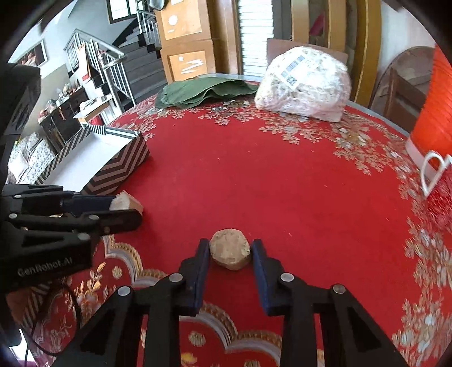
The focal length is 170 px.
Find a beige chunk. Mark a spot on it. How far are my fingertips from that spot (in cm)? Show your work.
Where the fingertips would meet: pixel (228, 248), depth ≈ 12.9 cm
Beige chunk: pixel (229, 247), depth ≈ 11.5 cm
Ahead = object depth - fingertip depth = 11.5 - 12.9 = -1.4 cm
Right of the fingertips ≈ 0.0 cm
Down from the fingertips ≈ -0.4 cm
Distance = √(ahead² + right² + down²) = √((-1.4)² + 0.0² + (-0.4)²) = 1.5 cm
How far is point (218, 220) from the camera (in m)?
0.15
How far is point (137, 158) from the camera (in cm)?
19.6
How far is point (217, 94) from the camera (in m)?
0.28
